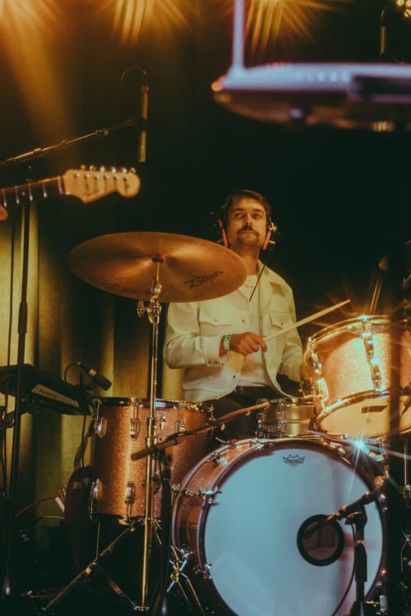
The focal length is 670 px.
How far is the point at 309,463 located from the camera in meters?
2.80

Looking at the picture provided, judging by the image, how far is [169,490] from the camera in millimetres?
2691

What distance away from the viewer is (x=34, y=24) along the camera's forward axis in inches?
174

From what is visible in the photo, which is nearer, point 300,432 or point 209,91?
point 300,432

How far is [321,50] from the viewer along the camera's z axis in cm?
453

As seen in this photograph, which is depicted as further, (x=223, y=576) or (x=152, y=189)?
(x=152, y=189)

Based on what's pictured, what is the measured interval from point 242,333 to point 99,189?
994 mm

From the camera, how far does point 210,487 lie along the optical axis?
9.00 ft

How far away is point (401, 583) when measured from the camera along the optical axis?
2847mm

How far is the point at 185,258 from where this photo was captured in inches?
119

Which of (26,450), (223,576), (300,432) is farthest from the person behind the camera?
(26,450)

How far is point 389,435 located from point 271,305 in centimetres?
272

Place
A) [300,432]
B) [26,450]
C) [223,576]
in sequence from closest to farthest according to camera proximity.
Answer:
[223,576] → [300,432] → [26,450]

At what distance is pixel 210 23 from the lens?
180 inches

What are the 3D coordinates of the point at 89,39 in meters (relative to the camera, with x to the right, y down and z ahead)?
(-0.81, -1.87, 4.62)

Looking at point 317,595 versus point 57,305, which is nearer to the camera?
point 317,595

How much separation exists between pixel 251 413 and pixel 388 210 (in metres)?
2.02

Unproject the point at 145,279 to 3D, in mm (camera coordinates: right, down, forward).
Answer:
(-284, -134, 3150)

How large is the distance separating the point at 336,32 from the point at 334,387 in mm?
2802

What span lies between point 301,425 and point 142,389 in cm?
171

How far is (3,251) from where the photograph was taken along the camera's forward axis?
437 cm

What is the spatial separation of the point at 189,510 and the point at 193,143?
279 centimetres

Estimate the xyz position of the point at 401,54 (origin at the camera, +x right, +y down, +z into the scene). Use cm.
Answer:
(84, -109, 285)
